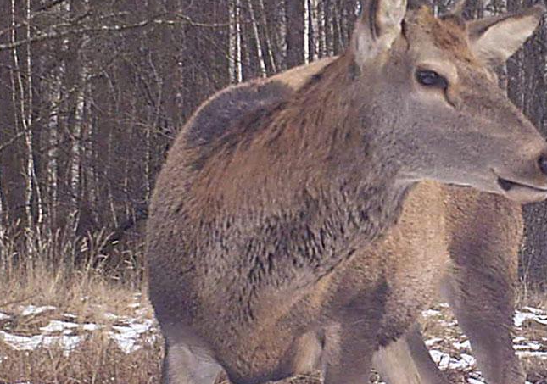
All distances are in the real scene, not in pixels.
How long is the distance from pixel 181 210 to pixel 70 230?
30.2ft

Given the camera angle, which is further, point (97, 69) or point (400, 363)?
point (97, 69)

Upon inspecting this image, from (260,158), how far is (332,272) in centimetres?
41

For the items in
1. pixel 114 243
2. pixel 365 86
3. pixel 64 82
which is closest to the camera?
pixel 365 86

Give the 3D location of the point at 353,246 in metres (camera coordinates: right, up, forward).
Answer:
(0.23, -0.16, 3.23)

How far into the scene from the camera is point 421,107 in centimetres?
315

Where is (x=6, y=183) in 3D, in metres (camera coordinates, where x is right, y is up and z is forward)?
(-3.95, 0.11, 16.76)

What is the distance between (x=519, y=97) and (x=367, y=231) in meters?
14.3

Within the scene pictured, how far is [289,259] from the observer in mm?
3244

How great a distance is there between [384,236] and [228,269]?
49 cm

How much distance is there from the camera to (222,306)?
3.29m

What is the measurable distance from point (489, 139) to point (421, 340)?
152 centimetres

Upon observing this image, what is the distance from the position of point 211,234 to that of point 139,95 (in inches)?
516

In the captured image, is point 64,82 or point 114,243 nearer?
point 114,243

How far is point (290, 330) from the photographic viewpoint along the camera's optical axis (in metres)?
3.33

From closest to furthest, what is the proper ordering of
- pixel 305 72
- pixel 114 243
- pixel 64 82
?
1. pixel 305 72
2. pixel 114 243
3. pixel 64 82

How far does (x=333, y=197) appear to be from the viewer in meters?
3.22

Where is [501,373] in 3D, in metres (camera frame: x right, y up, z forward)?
(0.89, -0.71, 4.26)

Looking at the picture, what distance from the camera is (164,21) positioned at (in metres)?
4.31

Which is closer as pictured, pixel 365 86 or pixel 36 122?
pixel 365 86

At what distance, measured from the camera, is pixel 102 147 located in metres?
16.6

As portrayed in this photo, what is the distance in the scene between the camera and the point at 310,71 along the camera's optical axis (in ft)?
13.3

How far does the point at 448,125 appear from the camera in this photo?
10.2ft
